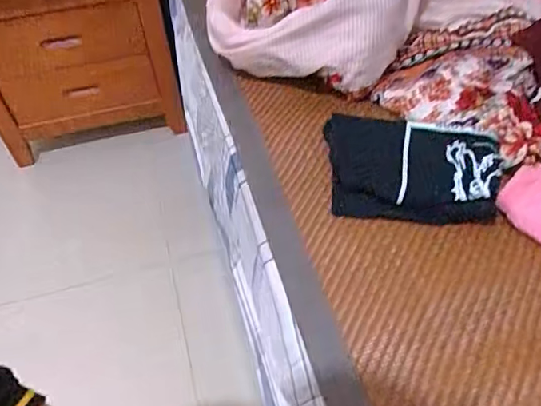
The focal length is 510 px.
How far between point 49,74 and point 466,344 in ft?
3.930

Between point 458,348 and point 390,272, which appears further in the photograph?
point 390,272

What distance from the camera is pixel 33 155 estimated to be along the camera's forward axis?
1500mm

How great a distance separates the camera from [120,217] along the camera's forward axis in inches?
58.28

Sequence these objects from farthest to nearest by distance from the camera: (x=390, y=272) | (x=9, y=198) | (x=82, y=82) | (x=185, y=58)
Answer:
(x=9, y=198), (x=82, y=82), (x=185, y=58), (x=390, y=272)

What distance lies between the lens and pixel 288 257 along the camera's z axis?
2.085 ft

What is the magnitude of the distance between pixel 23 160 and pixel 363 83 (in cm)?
115.6

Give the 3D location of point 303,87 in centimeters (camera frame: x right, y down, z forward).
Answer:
(5.0, -17.5, 77.6)

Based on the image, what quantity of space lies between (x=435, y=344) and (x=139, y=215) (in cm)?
105.8

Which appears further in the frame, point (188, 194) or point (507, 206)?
point (188, 194)

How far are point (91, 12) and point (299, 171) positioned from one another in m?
0.750

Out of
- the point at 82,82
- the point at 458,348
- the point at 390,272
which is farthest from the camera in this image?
the point at 82,82

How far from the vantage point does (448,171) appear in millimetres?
634

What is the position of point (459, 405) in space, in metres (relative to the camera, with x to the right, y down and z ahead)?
(0.185, 0.197, 0.499)

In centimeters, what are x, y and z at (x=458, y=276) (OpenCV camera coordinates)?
(21.7, 8.5, 59.2)

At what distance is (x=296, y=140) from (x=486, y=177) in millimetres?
274

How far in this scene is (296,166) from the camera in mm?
713

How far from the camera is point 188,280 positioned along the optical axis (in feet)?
4.589

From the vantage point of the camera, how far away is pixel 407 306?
1.863 ft

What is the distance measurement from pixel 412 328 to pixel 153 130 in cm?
110.3

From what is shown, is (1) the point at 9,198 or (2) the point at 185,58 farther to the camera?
(1) the point at 9,198

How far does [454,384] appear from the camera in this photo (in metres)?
0.512

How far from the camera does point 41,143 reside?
1.501 meters
